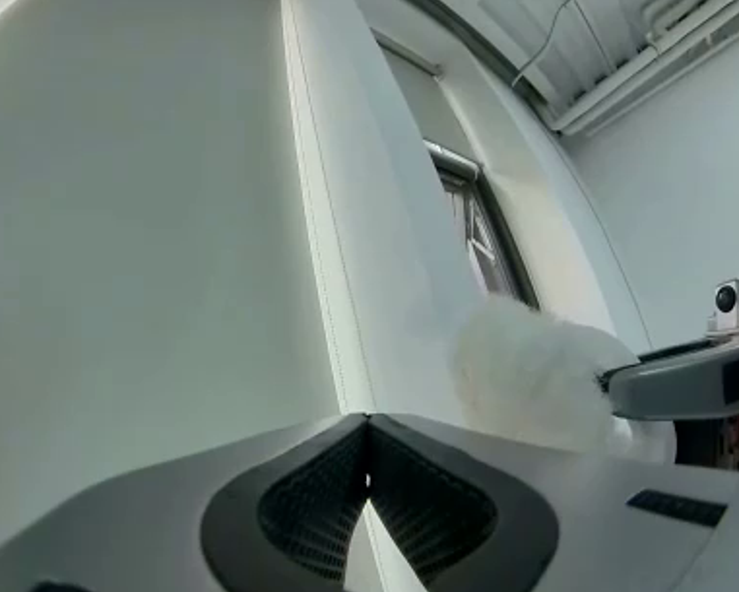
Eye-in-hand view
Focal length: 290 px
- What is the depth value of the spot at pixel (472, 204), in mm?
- Along the camera's viewing axis, the spot at pixel (472, 204) is 1065 mm out.
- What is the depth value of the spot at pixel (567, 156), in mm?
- Along the camera's viewing axis, the spot at pixel (567, 156) is 1624 mm out.
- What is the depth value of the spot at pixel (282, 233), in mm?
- Along the camera's viewing axis, the spot at pixel (282, 233) is 433 mm out.
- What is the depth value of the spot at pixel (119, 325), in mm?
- Along the camera's viewing axis, the spot at pixel (119, 325) is 272 mm out.
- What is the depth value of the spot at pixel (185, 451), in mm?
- Along the camera's viewing axis, the spot at pixel (185, 451) is 272 mm out.
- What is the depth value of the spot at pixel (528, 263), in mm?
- Along the camera's viewing axis, the spot at pixel (528, 263) is 975 mm out.
